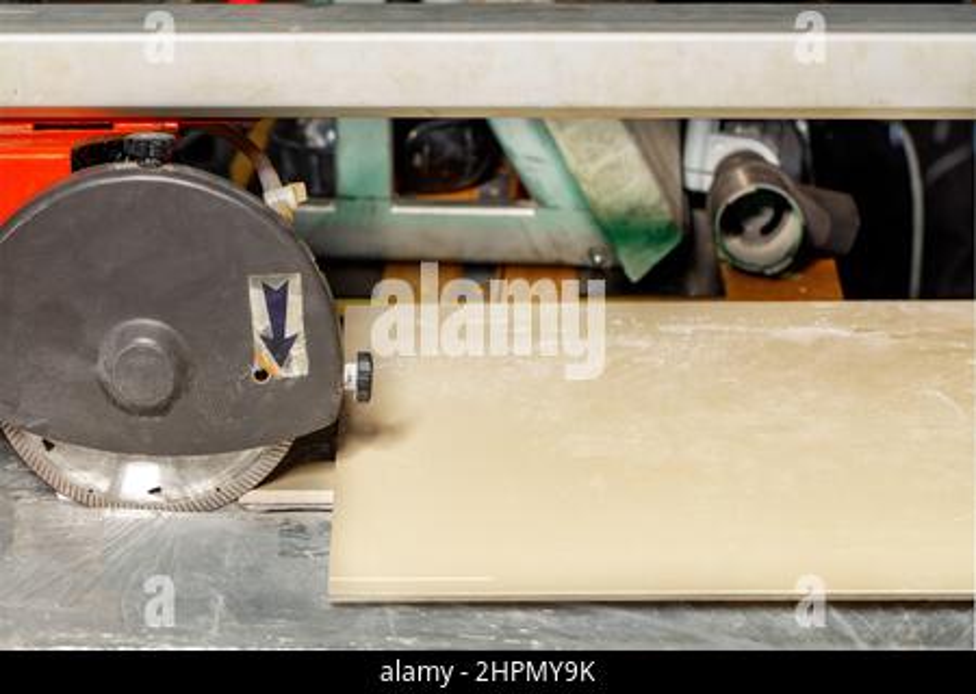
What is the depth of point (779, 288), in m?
1.68
